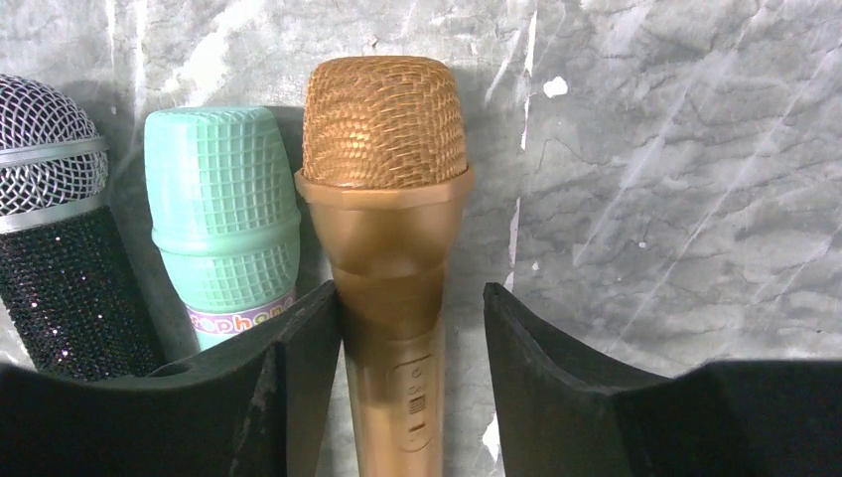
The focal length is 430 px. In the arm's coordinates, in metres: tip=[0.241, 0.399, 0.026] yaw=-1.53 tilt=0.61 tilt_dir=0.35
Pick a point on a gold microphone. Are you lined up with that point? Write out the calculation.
Gold microphone: at (385, 199)
Spot straight below the gripper: (412, 290)
Gap right in the picture ~ 0.003 m
Gap up in the picture ~ 0.039 m
Picture right, in the arm's axes = (cos(yaw), sin(yaw)) = (cos(-1.53), sin(-1.53)) = (0.041, -0.999)
Picture up, in the arm's axes = (-sin(yaw), cos(yaw)) = (0.999, 0.041)
Move = gap right * picture right + gap up * picture up = 0.003 * (0.041, -0.999) + 0.039 * (0.999, 0.041) = (0.039, -0.001) m
Target = tip + move = (0.241, 0.399) + (0.039, -0.001) = (0.280, 0.398) m
Length of the move = sqrt(0.039**2 + (-0.001)**2) = 0.039 m
Lined up (within 0.02 m)? 0.039 >= 0.02, so no
